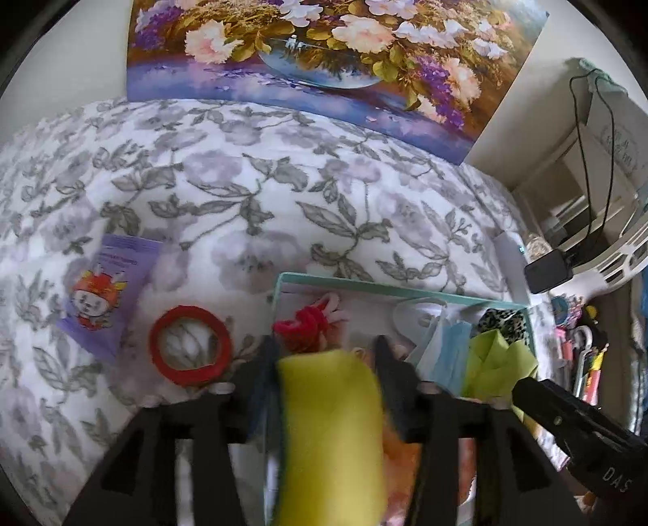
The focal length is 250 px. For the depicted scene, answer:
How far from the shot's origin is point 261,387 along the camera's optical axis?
0.086m

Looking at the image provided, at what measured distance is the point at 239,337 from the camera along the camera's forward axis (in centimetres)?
16.6

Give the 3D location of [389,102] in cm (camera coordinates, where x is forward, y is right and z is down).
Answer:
(29.0, 9.7, -25.9)

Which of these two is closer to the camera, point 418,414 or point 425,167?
point 418,414

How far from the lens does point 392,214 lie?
259 mm

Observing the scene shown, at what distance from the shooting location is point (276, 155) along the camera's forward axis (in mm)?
249

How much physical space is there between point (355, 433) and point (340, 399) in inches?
0.62

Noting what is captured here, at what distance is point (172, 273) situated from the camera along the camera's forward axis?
0.168 metres

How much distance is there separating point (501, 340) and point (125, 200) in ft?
1.235

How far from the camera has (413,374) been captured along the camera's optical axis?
0.086 meters

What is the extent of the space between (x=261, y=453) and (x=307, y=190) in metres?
0.233

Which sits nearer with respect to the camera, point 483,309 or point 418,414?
point 418,414

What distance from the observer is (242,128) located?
0.840 ft

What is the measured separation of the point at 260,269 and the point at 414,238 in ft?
0.542

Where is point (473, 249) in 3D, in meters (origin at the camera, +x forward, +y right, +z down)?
(0.284, 0.198, -0.037)

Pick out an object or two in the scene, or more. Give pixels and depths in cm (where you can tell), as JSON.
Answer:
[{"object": "yellow sponge", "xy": [330, 429], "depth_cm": 8.4}, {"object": "teal-rimmed tray", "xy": [300, 277], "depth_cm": 16.6}, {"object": "red hair tie", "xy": [302, 324]}, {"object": "red ring", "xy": [189, 344]}, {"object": "purple wipes packet", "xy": [107, 287]}]

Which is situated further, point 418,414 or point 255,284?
point 255,284

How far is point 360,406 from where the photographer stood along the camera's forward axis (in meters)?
0.090
